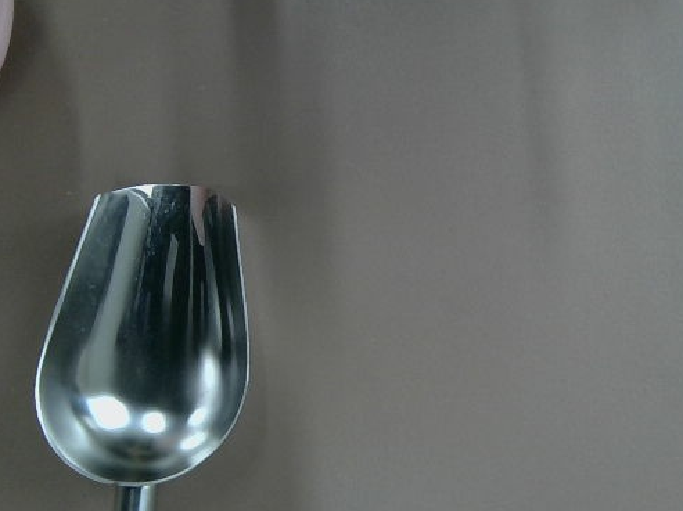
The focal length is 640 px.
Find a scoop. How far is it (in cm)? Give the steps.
Location: (143, 375)
Edges: (39, 364), (233, 422)
Size in the image = √((233 - 39)² + (422 - 364)²) = 202 px
Physical size ≈ 9.5 cm
Depth = focal length · physical size / size in the image = 640 · 9.5 / 202 = 30.1 cm
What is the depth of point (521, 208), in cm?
34.4
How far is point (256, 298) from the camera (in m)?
0.34
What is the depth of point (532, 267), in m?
0.34
